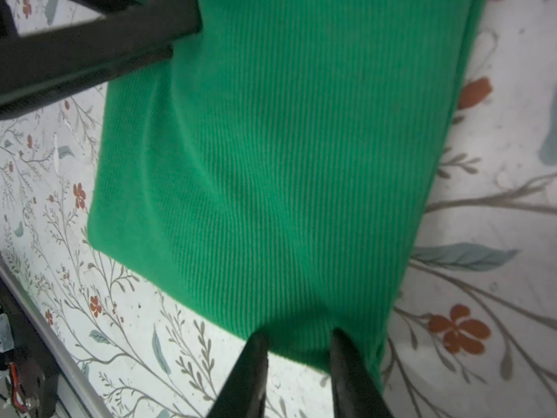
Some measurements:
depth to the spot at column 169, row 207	11 cm
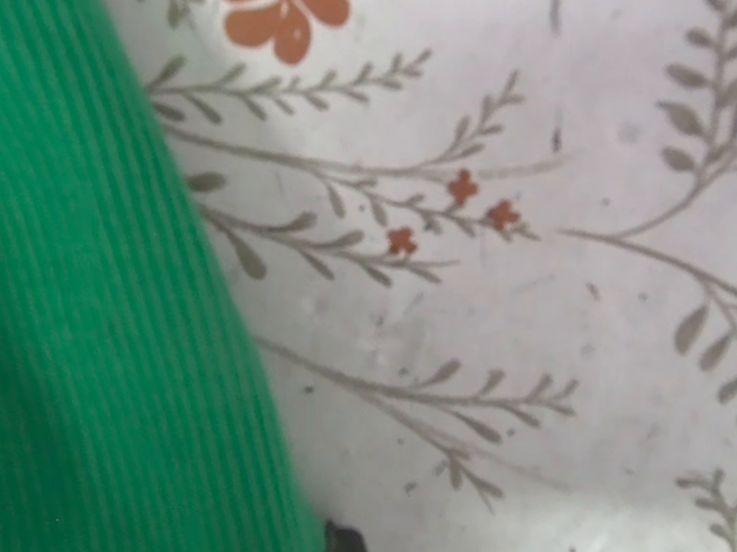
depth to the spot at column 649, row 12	8 cm
